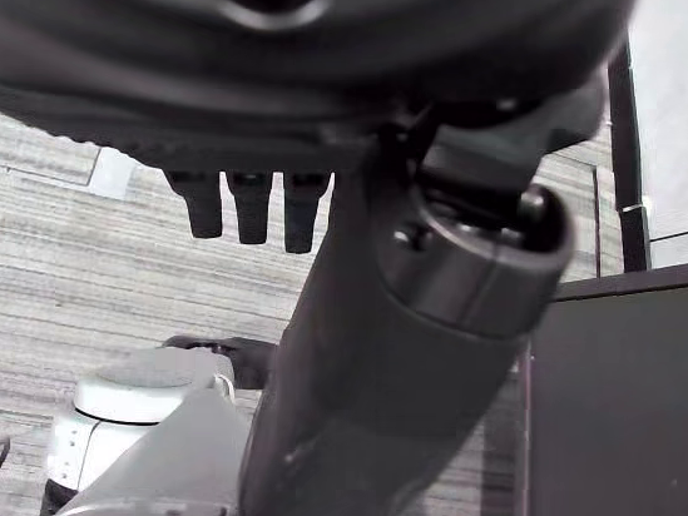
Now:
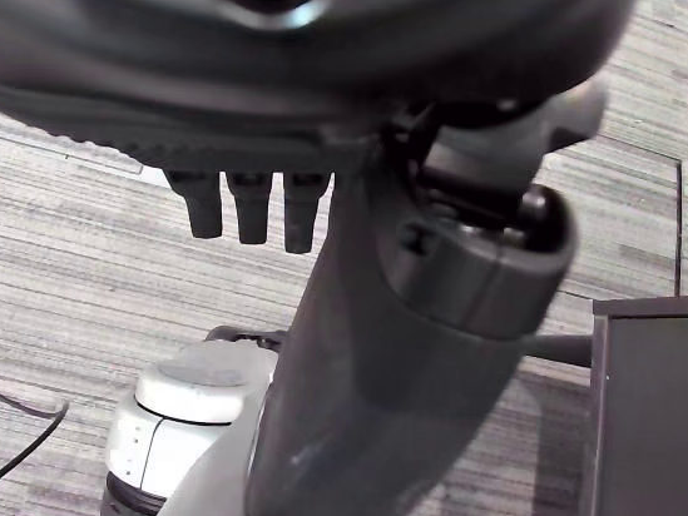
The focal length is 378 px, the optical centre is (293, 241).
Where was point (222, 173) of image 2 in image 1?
on the gripper
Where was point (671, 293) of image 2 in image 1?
out of view
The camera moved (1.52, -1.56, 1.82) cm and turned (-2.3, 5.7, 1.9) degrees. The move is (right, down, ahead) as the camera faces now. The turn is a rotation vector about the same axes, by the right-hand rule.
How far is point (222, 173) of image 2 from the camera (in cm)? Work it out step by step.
Same point in image 1: it moves with the camera, so can't triangulate
Estimated depth: about 8.7 cm
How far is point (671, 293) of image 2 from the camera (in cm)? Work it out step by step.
Same point in image 1: out of view, so can't triangulate
Estimated depth: about 55.2 cm
